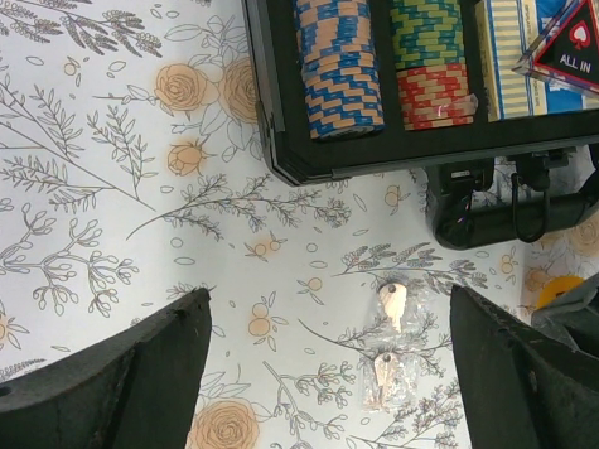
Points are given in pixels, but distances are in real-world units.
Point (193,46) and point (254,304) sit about 15 cm from each other.
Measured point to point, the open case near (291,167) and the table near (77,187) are 12 cm apart.
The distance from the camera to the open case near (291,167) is 25 cm.
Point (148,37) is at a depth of 28 cm.
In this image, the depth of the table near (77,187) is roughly 27 cm.
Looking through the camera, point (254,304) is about 30 cm away.
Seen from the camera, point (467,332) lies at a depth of 13 cm.
